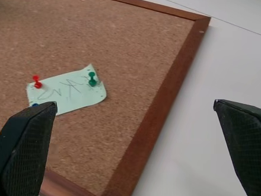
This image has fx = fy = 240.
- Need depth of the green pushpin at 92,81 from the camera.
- about 23.6 cm
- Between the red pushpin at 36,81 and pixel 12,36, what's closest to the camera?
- the red pushpin at 36,81
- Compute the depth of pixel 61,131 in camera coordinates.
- about 20.4 cm
